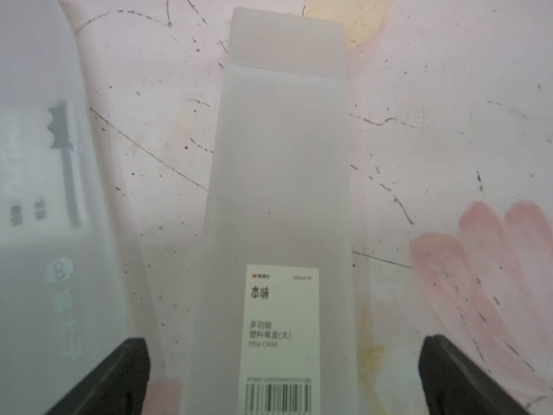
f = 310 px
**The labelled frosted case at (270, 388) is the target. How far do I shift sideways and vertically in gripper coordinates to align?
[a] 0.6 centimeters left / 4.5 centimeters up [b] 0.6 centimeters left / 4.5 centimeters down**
[b] 0.6 centimeters left / 4.5 centimeters down

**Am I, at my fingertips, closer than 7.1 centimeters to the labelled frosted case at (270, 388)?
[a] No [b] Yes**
[b] Yes

